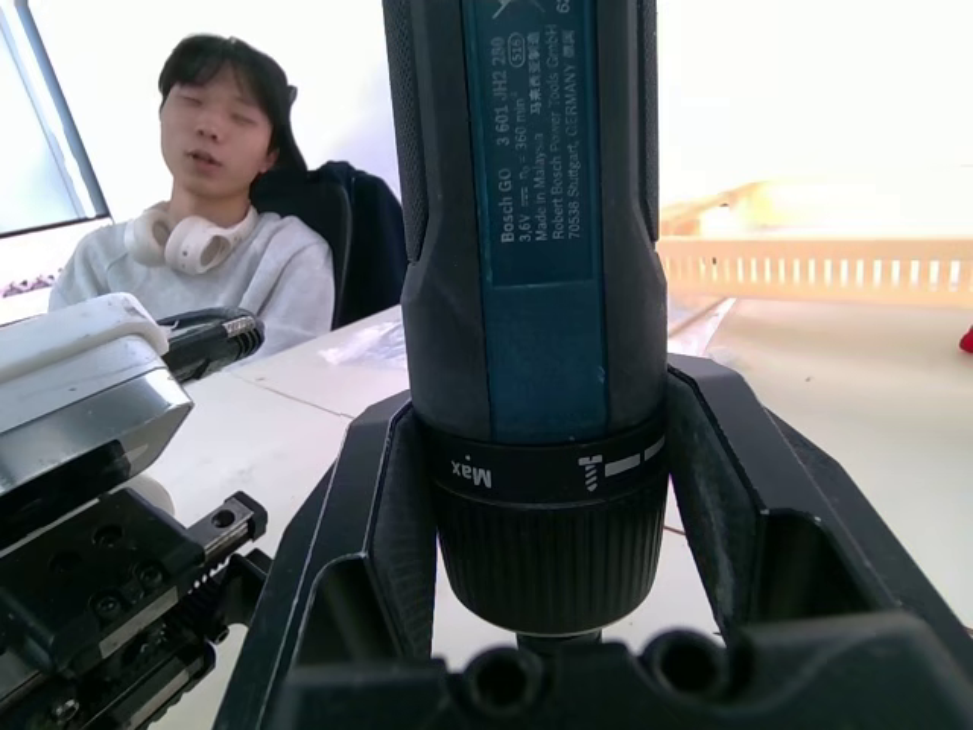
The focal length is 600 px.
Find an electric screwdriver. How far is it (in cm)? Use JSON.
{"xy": [525, 98], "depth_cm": 6.6}
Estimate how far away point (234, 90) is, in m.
0.824
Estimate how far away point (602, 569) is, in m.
0.085
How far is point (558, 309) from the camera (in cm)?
7.2
